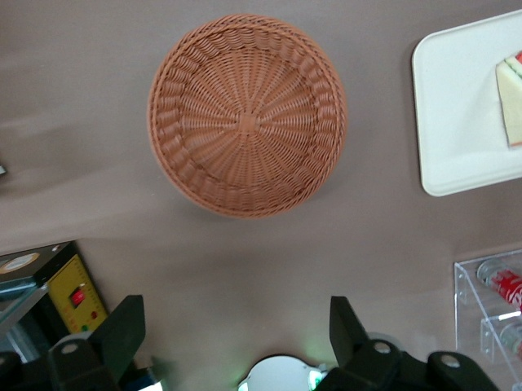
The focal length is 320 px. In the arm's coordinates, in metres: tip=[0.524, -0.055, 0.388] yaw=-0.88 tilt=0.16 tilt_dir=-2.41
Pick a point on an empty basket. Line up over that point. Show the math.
Empty basket: at (247, 113)
Spot straight below the gripper: (252, 158)
Error right in the image ≈ -0.006 m
Error up in the image ≈ 0.073 m
Image right, in the arm's axes = (cos(yaw), sin(yaw)) = (cos(-0.88), sin(-0.88)) = (0.637, -0.771)
Image up, in the arm's axes = (-sin(yaw), cos(yaw)) = (0.771, 0.637)
Move = error right × image right + error up × image up = -0.006 × (0.637, -0.771) + 0.073 × (0.771, 0.637) = (0.052, 0.051) m
Goal = tip + move = (0.524, -0.055) + (0.052, 0.051) = (0.576, -0.004) m
Length of the move = √(0.052² + 0.051²) = 0.073 m
Lined up before the move (within 0.02 m)? 0.073 ≥ 0.02, so no
